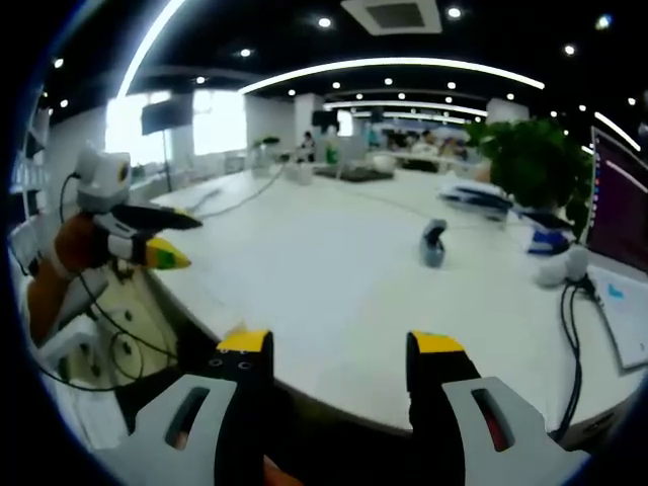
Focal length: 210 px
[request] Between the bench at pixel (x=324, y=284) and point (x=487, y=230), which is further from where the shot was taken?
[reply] Point (x=487, y=230) is farther.
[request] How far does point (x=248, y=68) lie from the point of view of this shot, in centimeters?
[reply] The camera is 340.8 centimeters from point (x=248, y=68).
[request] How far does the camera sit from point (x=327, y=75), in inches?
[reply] About 176.2 inches.
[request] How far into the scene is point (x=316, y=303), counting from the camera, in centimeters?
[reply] Around 20.6 centimeters.
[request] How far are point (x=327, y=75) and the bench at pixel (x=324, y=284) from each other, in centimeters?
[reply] About 600.2 centimeters apart.
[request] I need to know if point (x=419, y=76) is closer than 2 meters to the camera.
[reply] No.
